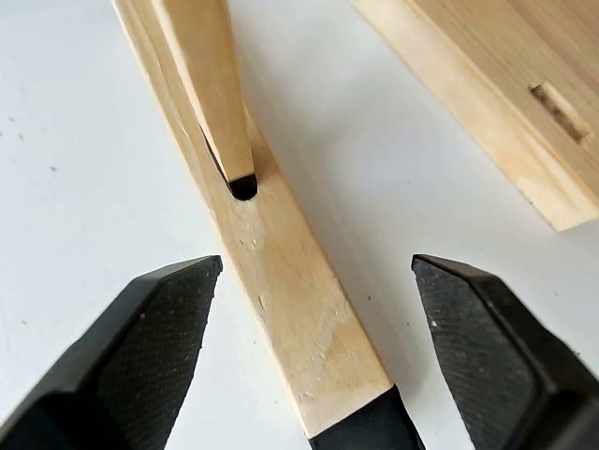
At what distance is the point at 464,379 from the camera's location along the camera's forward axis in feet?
0.231

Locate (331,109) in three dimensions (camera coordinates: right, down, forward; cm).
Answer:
(1.3, -7.4, 15.6)

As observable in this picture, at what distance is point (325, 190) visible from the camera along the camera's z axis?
0.469 ft

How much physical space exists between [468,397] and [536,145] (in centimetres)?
13.7

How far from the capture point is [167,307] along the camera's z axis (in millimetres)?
68

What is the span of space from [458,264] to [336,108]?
0.368 ft

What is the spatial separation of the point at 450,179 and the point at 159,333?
5.97 inches

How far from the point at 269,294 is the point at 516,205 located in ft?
0.463

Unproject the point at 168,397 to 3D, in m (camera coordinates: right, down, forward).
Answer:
(-0.034, 0.037, 0.069)

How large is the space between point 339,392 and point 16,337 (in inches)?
5.52

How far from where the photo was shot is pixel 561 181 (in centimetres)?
14.2

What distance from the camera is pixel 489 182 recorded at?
0.156 m

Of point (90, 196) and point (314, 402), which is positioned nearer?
point (314, 402)

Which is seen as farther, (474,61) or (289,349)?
(474,61)

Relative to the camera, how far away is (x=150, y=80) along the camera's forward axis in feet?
0.439

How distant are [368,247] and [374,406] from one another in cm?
6.6

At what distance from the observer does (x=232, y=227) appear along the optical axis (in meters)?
0.119

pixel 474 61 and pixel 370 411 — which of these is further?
pixel 474 61

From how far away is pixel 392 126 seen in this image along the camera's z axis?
158 millimetres

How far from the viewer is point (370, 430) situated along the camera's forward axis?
0.105 meters

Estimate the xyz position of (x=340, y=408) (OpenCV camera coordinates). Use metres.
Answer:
(0.012, 0.061, 0.106)
